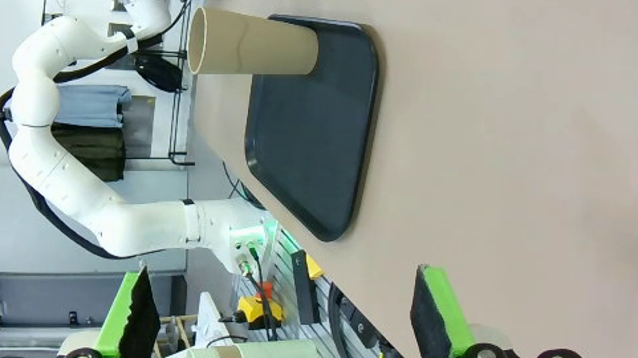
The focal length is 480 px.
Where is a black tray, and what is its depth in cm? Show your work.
Position in the image: (308, 126)
Endpoints: (295, 216), (323, 21)
Apparent size = √((323 - 295)² + (216 - 21)²) = 197 px
Actual size ≈ 26.4 cm
Depth = focal length · actual size / apparent size = 480 · 26.4 / 197 = 64.3 cm
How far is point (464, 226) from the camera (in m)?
0.387
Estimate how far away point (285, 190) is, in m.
0.705
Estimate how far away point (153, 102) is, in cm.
443.1
